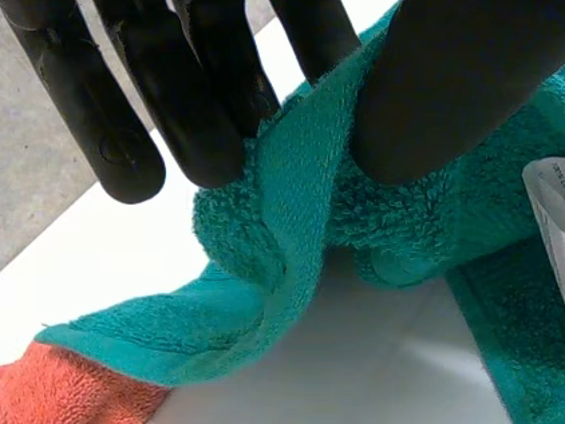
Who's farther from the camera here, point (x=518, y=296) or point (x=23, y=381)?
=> Looks like point (x=23, y=381).
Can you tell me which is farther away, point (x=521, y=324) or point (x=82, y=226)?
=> Point (x=82, y=226), it's more distant.
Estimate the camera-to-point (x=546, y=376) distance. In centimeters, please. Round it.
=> 16 cm, roughly.
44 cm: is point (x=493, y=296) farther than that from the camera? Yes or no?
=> no
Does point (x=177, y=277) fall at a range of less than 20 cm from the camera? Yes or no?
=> no
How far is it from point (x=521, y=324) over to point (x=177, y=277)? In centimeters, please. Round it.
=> I'd say 25 cm.
